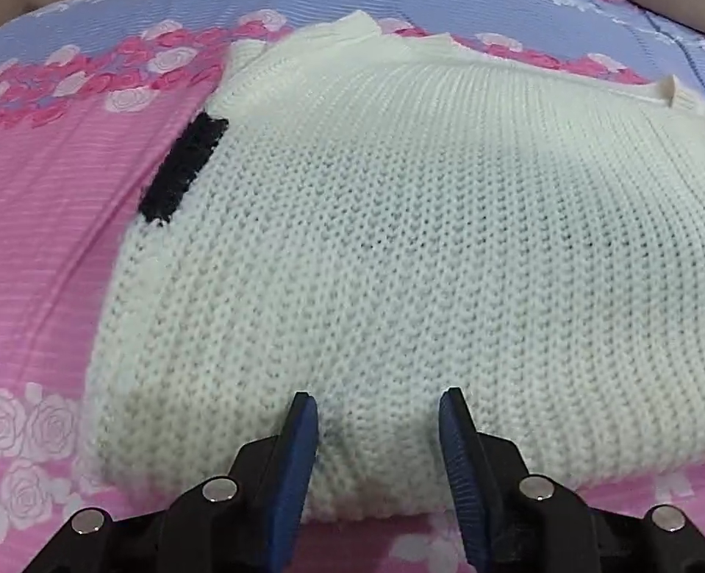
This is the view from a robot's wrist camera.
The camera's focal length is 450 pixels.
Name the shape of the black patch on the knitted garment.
A narrow rectangle
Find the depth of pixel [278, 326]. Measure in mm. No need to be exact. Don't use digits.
one hundred twenty millimetres
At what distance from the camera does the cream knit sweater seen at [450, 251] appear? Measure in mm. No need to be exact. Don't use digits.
one hundred thirty-two millimetres
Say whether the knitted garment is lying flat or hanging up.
The knitted garment is lying flat.
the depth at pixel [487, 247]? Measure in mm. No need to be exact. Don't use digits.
one hundred thirty-three millimetres
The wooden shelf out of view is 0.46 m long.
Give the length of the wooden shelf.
The wooden shelf is 0.46 m long.
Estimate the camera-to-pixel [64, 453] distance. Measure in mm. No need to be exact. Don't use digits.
one hundred twenty-three millimetres
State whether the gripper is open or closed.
The gripper is open.
